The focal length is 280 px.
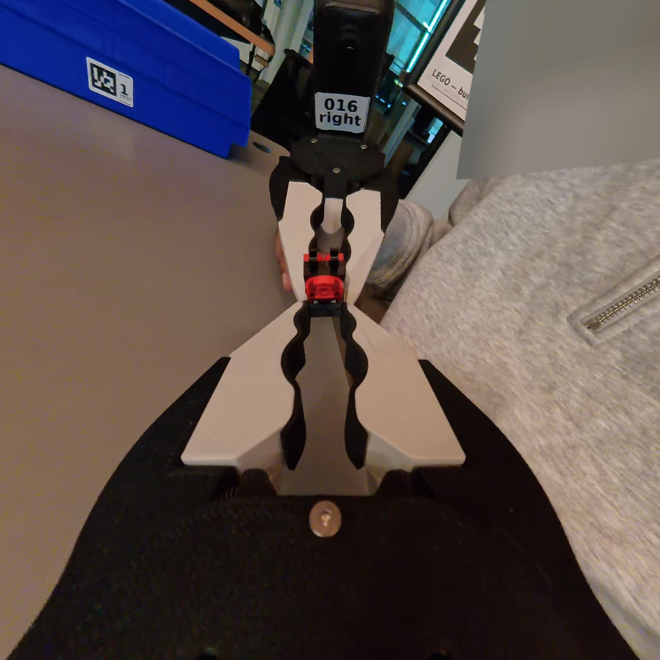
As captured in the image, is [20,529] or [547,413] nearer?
[20,529]

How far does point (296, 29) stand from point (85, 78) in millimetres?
6259

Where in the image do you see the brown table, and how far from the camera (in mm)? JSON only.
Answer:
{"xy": [125, 267], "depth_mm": 197}

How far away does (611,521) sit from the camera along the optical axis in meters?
0.14

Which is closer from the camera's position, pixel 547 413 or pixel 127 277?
pixel 547 413

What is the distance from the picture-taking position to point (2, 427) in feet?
0.38

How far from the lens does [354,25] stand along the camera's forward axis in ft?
0.51

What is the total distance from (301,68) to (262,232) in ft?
7.53

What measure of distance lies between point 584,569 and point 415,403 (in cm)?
14.7

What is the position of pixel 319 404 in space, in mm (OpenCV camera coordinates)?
(-7, 54, 201)

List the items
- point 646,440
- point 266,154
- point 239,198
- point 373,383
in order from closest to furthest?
point 373,383, point 646,440, point 239,198, point 266,154

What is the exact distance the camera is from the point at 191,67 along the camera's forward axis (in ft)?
1.03

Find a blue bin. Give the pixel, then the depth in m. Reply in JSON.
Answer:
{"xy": [143, 71], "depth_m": 0.308}

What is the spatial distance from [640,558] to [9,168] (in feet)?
1.47

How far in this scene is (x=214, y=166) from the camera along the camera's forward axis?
370 mm

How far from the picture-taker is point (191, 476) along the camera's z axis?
0.06 metres

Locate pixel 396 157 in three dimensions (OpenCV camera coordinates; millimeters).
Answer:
(926, -2392, 3834)

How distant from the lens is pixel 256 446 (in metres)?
0.07

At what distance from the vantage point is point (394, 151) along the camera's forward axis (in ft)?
11.62
